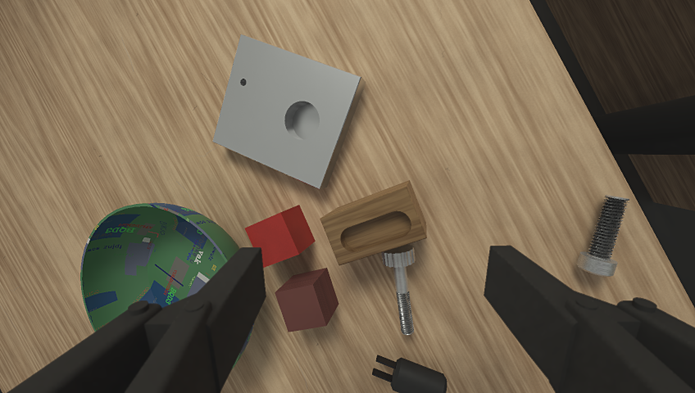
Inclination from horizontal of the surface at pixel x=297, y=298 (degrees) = 0
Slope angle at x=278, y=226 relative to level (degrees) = 0
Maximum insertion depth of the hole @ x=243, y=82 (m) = 0.005
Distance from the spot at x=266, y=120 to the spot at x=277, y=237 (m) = 0.088
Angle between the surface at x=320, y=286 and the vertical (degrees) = 0
